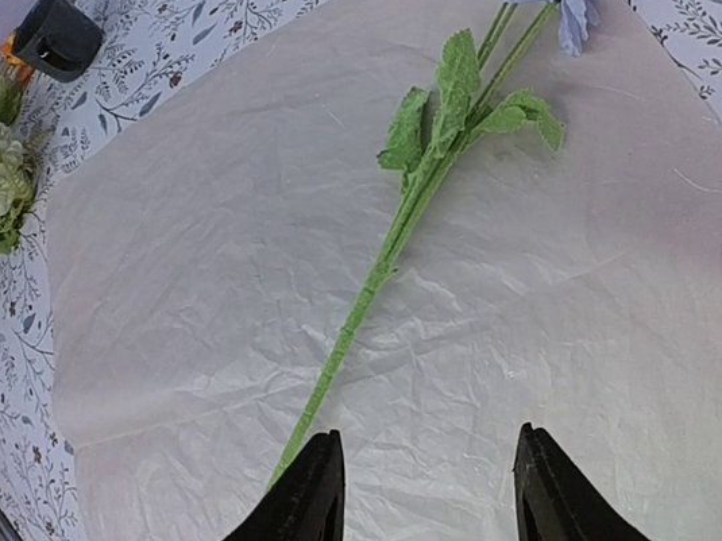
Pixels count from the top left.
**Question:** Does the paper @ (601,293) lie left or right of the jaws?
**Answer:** Right.

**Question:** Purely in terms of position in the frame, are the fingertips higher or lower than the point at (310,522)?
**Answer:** Higher.

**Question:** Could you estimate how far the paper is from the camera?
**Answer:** Approx. 9 inches.

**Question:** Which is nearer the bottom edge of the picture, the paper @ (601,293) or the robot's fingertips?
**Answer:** The robot's fingertips.

